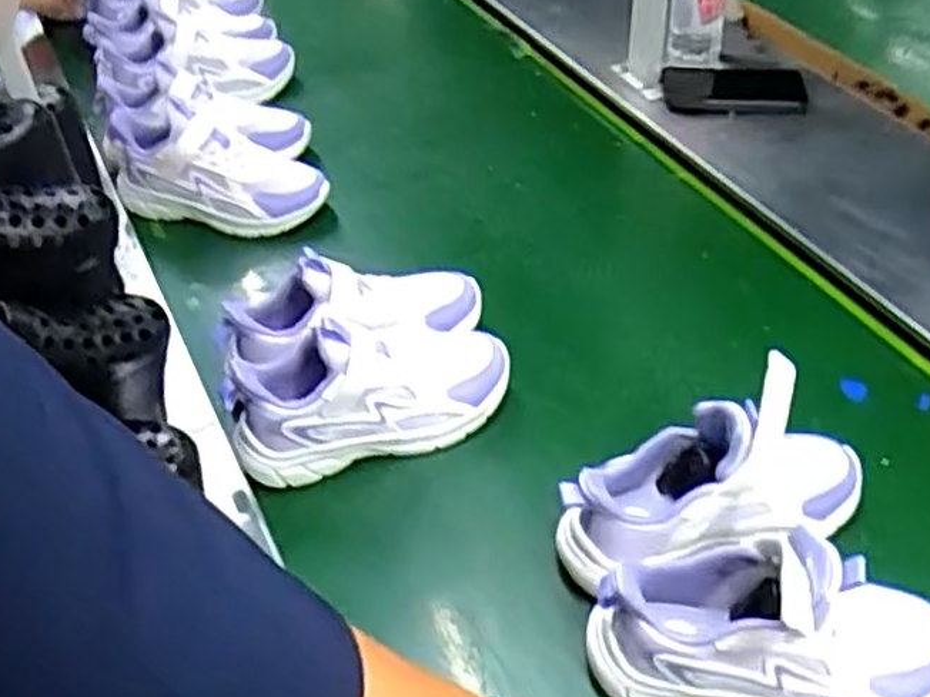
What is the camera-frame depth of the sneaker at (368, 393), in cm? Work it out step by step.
Opposite edges: (231, 425), (508, 350)
True size across the line of sight ≈ 23.3 cm
Apparent size = sqrt((508 - 231)^2 + (425 - 350)^2) = 287 px
Focal length ≈ 940 px
Depth = focal length * true size / apparent size = 940 * 23.3 / 287 = 76.3 cm
